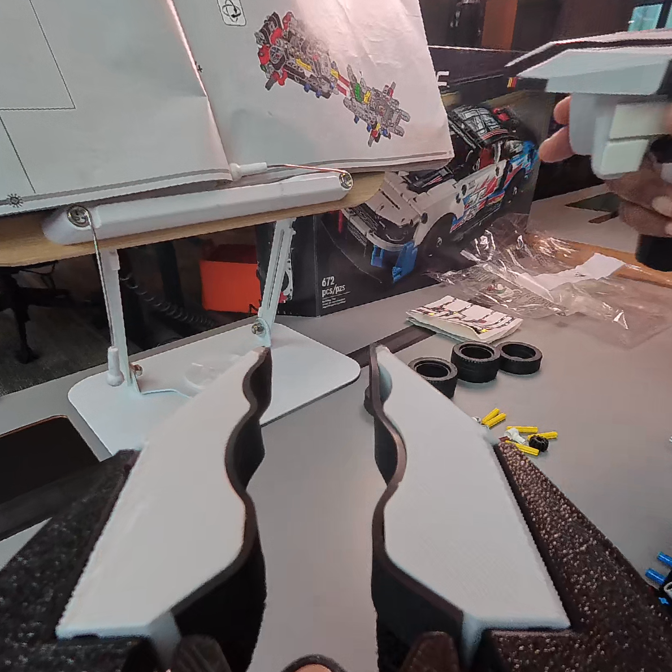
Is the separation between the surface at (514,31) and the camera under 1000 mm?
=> Yes.
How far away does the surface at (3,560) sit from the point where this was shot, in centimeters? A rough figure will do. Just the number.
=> 24
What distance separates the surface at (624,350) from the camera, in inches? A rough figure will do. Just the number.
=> 19
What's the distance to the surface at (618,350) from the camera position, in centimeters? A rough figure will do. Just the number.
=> 47
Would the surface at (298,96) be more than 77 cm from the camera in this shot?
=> No.
